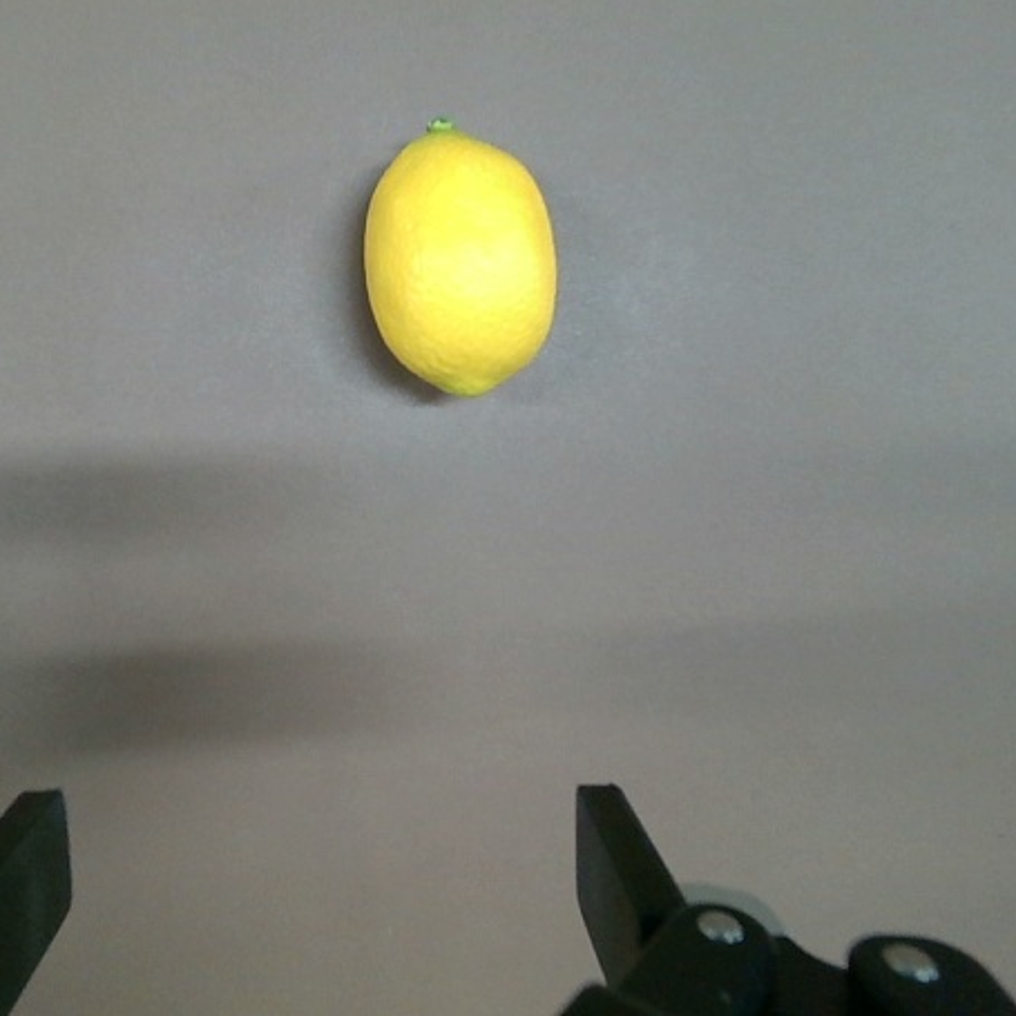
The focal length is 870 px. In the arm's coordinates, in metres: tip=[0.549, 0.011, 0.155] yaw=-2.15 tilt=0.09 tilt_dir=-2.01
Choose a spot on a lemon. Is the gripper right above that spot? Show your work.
Lemon: pixel (461, 264)
Where the gripper would land: (311, 609)
Error right in the image ~ 0.044 m
Error up in the image ~ 0.112 m
Image right, in the arm's axes = (cos(yaw), sin(yaw)) = (cos(-2.15), sin(-2.15)) = (-0.547, -0.837)
Image up, in the arm's axes = (-sin(yaw), cos(yaw)) = (0.837, -0.547)
Move = error right * image right + error up * image up = 0.044 * (-0.547, -0.837) + 0.112 * (0.837, -0.547) = (0.070, -0.098) m
Goal = tip + move = (0.549, 0.011) + (0.070, -0.098) = (0.619, -0.087) m
Length of the move = sqrt(0.070**2 + (-0.098)**2) = 0.120 m
Lined up (within 0.02 m)? 0.120 >= 0.02, so no
